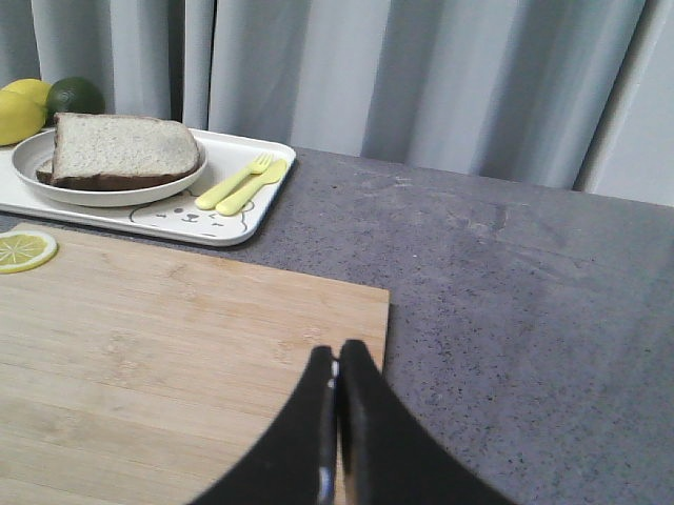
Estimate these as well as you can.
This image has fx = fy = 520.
Input: How far would I have to move to get from pixel (55, 107) to pixel (649, 431) in a straight line, in inches? No need to be exact.
Output: 27
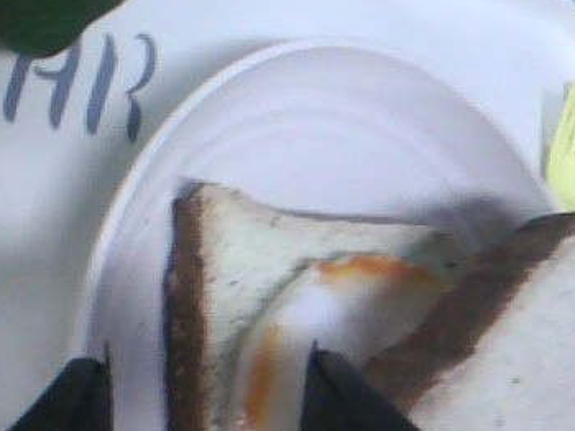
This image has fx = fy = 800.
Input: How far would I have to move to get from pixel (160, 196) to pixel (469, 166) in a straight line, in inches? No need to be exact.
Output: 5
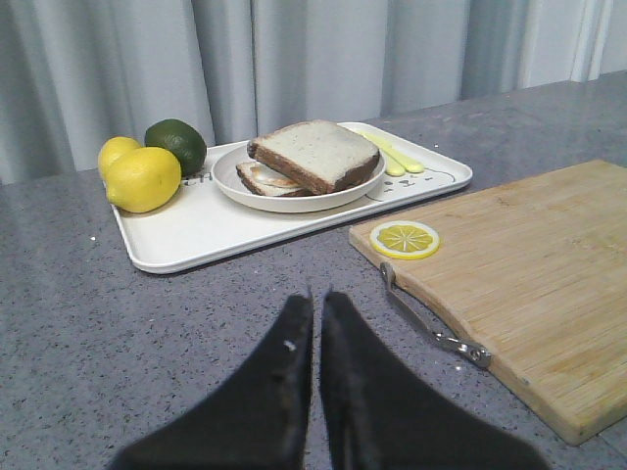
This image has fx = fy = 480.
Input: How far would I have to move to get from pixel (319, 202) to pixel (236, 72) in a straight line, in inches? No need to be exact.
Output: 12
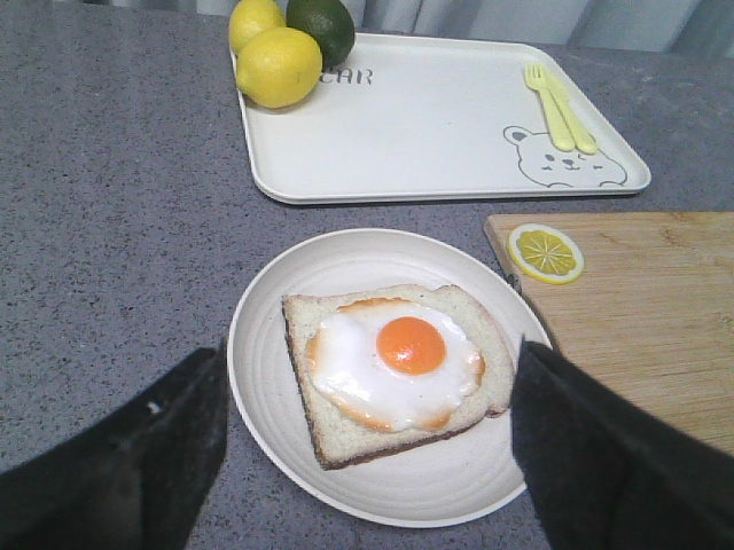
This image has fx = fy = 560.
Input: How far would I have to move to get from pixel (179, 264) to pixel (8, 374) in a straight line, in inches? No need to be exact.
Output: 4
